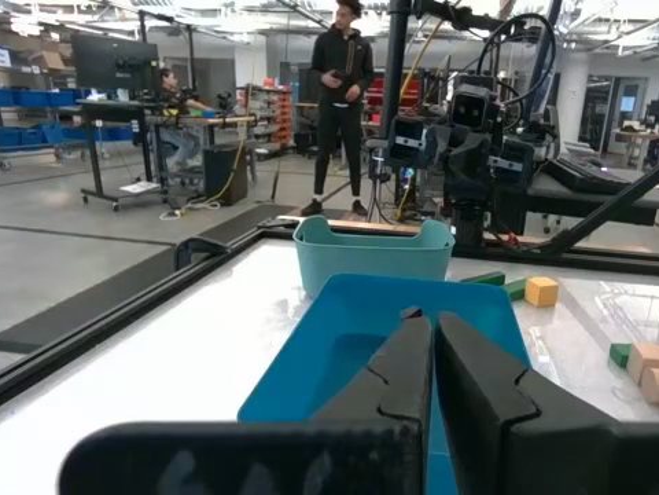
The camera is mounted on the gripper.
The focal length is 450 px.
### How far in front of the end effector tip, along its axis, is the block near (651,355)?
27.6 centimetres

### For alignment with the block near (651,355), is a left correction of the hand required?
no

